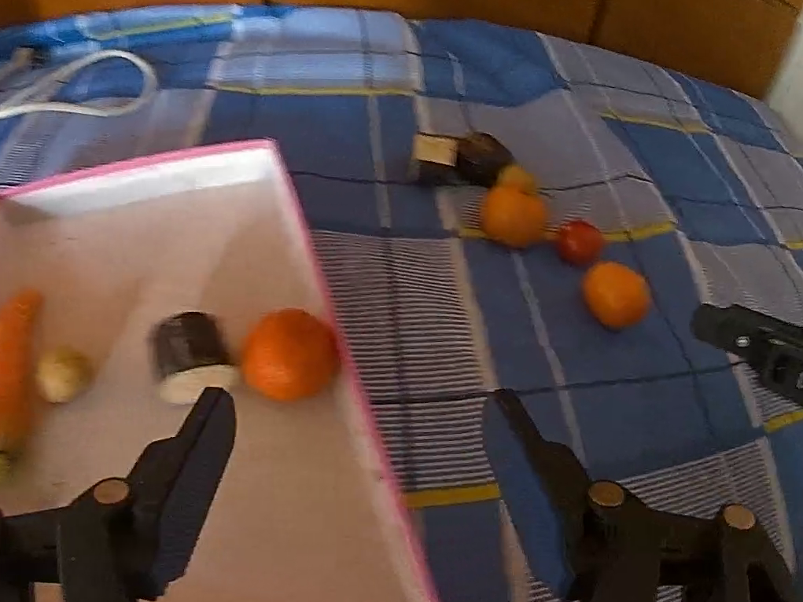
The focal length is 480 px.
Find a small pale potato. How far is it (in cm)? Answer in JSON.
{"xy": [63, 373], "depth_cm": 18.2}
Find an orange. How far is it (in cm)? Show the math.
Position in the image: (291, 351)
Endpoints: (240, 363), (337, 347)
Apparent span = √((337 - 240)² + (363 - 347)²) = 98 px
Real span ≈ 4.1 cm
Distance from the camera = focal length × real span / apparent span = 480 × 4.1 / 98 = 20.1 cm
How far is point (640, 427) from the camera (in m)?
0.204
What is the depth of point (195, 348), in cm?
18.5
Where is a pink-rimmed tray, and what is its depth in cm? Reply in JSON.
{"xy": [299, 223], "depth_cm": 24.1}
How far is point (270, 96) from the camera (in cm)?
36.9
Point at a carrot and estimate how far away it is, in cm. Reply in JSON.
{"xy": [4, 373], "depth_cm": 17.4}
